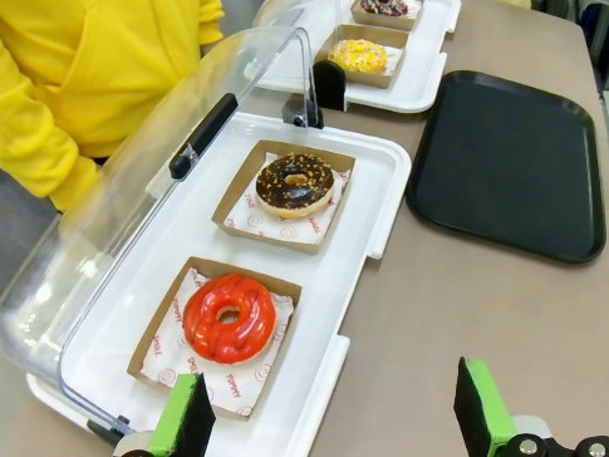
* **sensor-to-red donut near 229,318 distance:** 440 mm
* **farther one between the spot at pixel 173,435 and the black tray near 509,161:** the black tray near 509,161
* **distance camera to the spot at pixel 271,158:** 584 mm
